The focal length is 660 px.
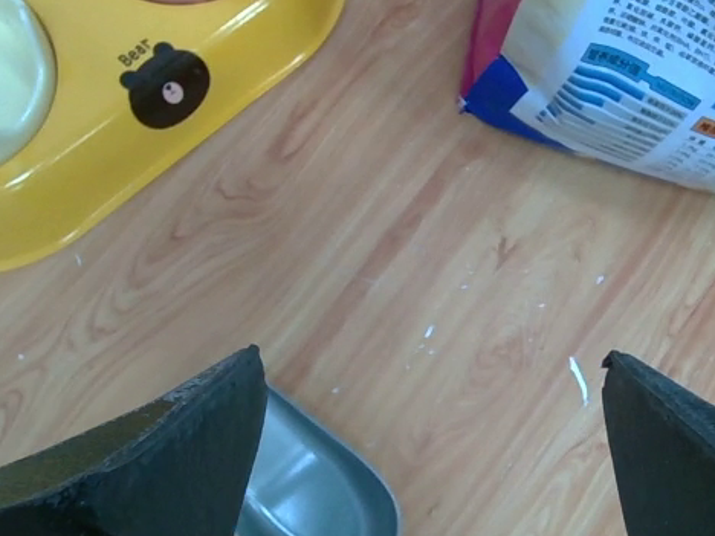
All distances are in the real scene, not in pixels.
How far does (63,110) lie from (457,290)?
25.6 cm

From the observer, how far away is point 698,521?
0.089 m

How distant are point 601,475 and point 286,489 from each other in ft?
0.664

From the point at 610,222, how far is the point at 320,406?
23.6 cm

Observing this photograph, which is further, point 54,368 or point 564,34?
point 54,368

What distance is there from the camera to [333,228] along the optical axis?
17.21 inches

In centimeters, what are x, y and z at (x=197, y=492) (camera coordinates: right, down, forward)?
(-2.6, 3.7, 11.0)

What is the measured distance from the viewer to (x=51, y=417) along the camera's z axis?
0.404m

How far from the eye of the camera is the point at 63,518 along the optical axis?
7.2cm

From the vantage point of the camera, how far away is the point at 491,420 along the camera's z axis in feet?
1.373

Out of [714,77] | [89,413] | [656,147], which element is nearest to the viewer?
[714,77]

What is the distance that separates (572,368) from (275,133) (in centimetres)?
25.1

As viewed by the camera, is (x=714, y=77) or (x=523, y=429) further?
(x=523, y=429)

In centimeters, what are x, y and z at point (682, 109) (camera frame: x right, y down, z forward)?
(17.6, -8.6, 34.1)

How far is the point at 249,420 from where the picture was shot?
14.1cm

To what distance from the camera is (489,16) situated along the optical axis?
1.348 ft

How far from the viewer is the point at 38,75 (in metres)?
0.388

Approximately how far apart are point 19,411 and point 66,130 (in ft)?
0.537

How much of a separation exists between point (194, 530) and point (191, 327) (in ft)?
1.050

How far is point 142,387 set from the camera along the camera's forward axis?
0.411 m

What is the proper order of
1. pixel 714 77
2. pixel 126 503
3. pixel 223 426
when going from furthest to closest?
pixel 714 77 > pixel 223 426 > pixel 126 503

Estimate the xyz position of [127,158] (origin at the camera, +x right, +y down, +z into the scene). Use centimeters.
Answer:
(-13.6, -6.6, 41.9)

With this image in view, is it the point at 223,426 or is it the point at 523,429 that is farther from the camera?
the point at 523,429
